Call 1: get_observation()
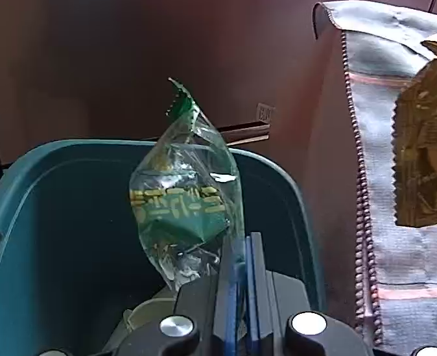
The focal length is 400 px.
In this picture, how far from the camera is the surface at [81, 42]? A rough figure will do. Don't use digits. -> four hundred forty millimetres
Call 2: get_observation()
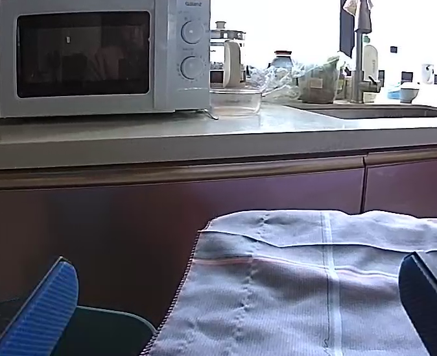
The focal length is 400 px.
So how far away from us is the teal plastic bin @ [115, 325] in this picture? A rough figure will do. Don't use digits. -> three hundred eighty-five millimetres
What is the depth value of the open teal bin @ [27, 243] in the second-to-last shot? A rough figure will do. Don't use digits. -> two hundred forty-eight millimetres
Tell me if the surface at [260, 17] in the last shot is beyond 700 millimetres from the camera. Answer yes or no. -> yes
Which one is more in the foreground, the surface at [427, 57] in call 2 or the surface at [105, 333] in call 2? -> the surface at [105, 333] in call 2
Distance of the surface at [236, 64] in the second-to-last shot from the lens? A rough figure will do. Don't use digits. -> five hundred forty-one millimetres
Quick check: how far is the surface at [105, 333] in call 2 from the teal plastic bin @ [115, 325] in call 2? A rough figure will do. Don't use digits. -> sixteen millimetres
